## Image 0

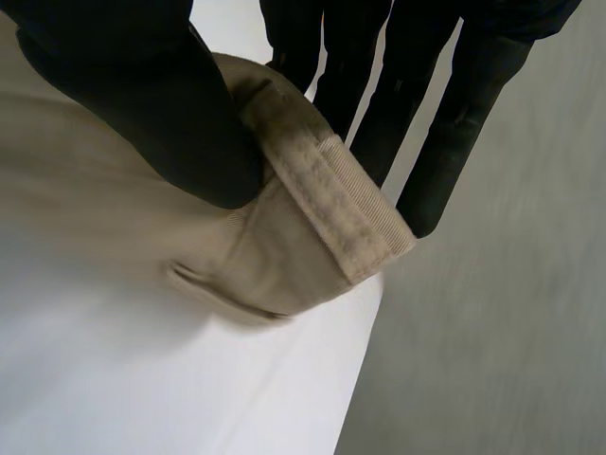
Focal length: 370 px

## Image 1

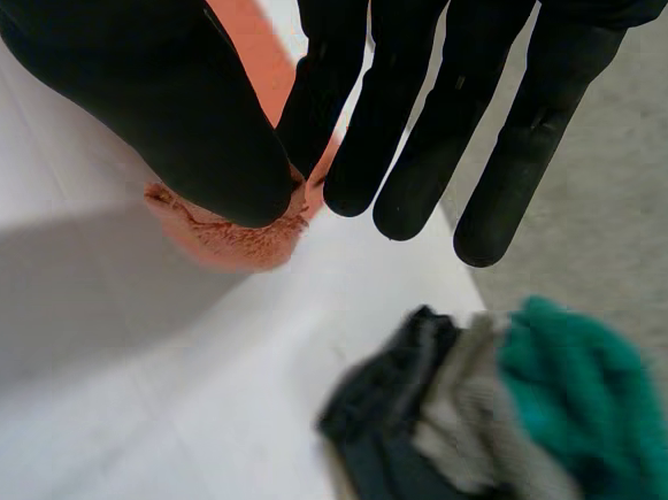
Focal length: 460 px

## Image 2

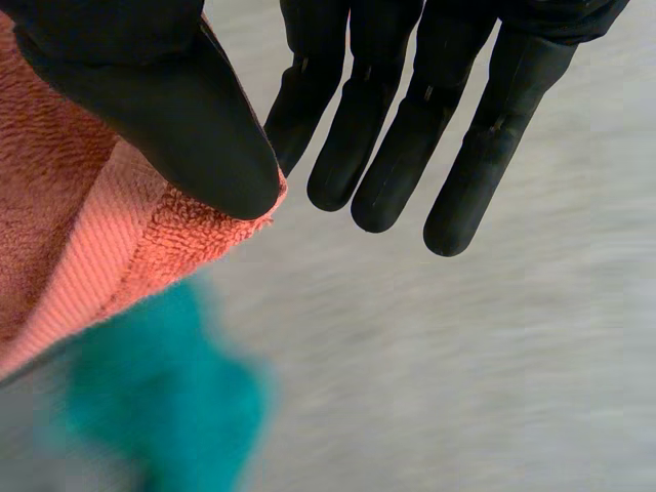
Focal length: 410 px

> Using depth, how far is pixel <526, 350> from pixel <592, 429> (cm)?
21.2 centimeters
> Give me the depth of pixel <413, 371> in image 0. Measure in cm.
73.7 centimeters
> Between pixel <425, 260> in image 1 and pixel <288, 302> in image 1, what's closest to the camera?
pixel <288, 302> in image 1
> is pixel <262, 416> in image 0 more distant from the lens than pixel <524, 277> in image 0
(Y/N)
N
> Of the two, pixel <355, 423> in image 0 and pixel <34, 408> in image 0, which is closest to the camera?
pixel <34, 408> in image 0
